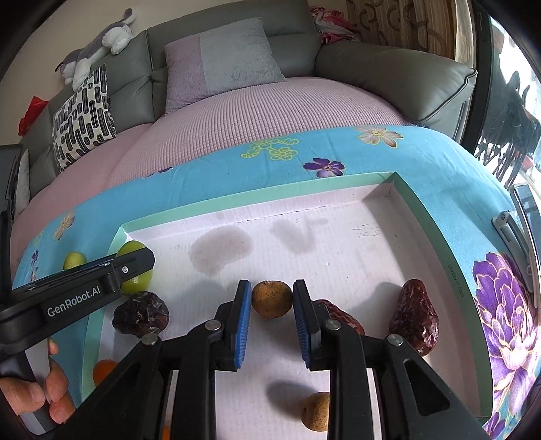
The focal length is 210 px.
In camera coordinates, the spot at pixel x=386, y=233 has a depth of 0.158 m.
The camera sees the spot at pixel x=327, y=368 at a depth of 0.067 m.
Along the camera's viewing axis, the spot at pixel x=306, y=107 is 0.353 m out.
